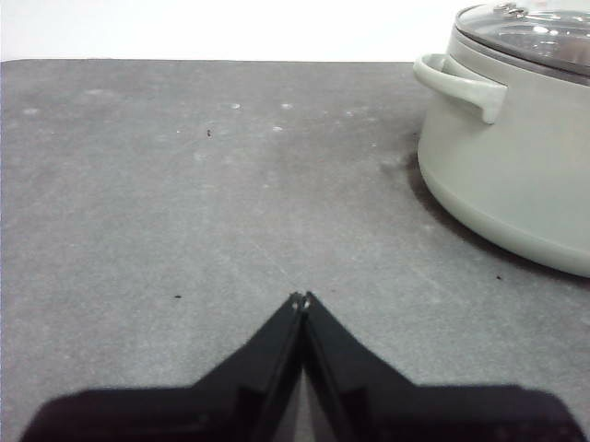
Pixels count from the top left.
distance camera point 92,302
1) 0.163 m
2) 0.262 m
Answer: 2
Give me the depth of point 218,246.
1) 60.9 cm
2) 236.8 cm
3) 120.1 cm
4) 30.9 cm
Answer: 4
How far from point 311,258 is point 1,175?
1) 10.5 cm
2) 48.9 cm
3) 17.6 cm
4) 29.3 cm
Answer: 4
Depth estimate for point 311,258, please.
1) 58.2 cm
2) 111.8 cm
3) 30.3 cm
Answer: 3
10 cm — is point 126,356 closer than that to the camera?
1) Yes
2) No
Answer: 2
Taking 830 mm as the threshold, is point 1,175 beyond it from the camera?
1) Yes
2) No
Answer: 2
